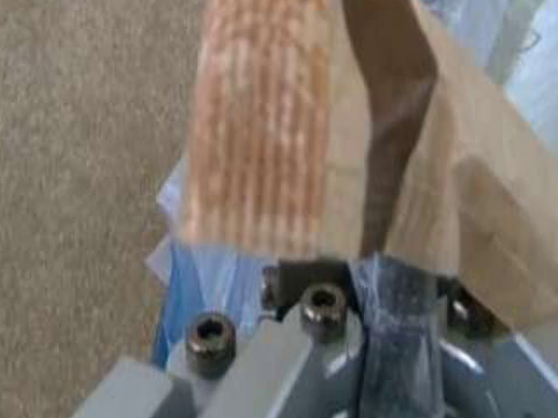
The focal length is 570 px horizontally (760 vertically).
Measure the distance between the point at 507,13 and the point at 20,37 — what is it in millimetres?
393

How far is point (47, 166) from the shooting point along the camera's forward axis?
1.310 ft

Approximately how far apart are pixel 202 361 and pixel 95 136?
0.341 metres

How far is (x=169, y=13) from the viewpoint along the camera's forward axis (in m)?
0.445

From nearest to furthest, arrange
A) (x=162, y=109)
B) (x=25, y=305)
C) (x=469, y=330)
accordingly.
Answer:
1. (x=469, y=330)
2. (x=25, y=305)
3. (x=162, y=109)

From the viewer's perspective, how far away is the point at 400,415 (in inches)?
4.00

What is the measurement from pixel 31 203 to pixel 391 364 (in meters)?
0.345

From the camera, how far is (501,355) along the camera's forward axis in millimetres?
92

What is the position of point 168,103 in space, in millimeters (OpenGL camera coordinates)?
(-81, 59, -423)

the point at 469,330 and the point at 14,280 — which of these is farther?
the point at 14,280

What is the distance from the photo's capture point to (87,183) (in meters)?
0.399

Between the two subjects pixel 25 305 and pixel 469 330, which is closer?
pixel 469 330

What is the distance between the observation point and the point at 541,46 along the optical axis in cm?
12.3

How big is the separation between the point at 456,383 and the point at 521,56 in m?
0.059

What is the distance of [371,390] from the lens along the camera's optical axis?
0.340 ft

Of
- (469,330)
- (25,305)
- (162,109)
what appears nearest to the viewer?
(469,330)

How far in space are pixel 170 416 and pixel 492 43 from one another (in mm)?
88

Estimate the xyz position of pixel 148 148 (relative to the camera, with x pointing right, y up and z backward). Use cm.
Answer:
(-9.3, 3.3, -41.1)

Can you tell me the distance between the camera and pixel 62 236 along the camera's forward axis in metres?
0.387

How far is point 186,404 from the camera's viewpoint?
0.282 feet

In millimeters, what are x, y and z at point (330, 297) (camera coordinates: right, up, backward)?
(9, -12, -101)

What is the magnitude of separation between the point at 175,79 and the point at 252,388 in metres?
0.367
